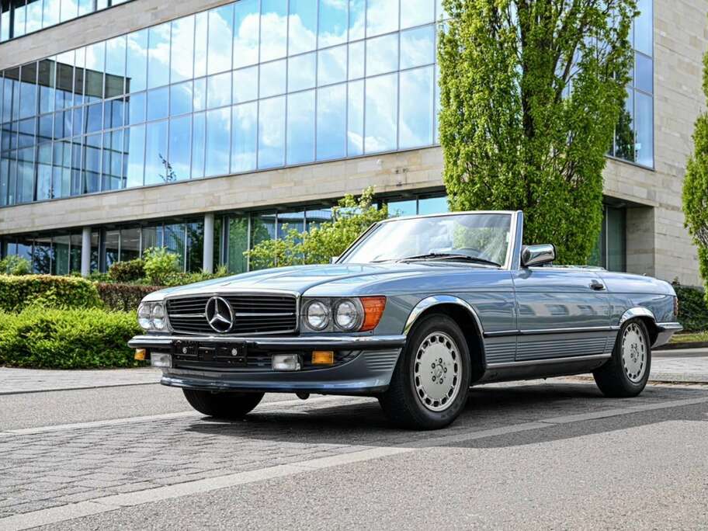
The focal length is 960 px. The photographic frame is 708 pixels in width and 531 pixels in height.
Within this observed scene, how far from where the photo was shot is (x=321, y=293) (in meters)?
6.13

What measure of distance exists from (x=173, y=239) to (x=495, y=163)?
20.6m

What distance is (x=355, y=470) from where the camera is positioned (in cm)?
506

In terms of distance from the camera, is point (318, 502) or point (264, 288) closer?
point (318, 502)

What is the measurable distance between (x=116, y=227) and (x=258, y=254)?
17182 mm

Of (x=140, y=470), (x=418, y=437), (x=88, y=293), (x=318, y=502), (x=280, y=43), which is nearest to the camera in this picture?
(x=318, y=502)

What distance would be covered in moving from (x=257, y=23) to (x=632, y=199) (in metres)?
13.7

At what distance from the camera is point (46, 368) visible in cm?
1370

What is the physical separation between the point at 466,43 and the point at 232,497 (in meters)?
14.4

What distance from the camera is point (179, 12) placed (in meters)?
35.1

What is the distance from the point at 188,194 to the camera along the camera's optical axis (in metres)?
33.9

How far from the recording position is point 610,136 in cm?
1802

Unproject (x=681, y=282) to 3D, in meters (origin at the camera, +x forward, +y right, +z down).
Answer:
(31.34, 10.77, 0.55)

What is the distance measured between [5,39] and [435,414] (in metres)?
43.0

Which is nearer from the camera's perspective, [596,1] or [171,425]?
[171,425]

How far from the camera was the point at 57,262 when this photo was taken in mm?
41240

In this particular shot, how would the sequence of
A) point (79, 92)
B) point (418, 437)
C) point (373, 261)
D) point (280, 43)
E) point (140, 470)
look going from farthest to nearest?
1. point (79, 92)
2. point (280, 43)
3. point (373, 261)
4. point (418, 437)
5. point (140, 470)

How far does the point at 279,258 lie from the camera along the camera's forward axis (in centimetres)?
2276

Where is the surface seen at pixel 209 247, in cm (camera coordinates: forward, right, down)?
(3400, -511, -65)

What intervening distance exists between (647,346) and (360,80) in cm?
2121

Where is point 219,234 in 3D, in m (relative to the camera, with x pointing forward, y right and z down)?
(34.06, -4.79, -1.09)

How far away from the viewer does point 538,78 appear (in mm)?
17120

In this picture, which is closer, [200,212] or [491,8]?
[491,8]
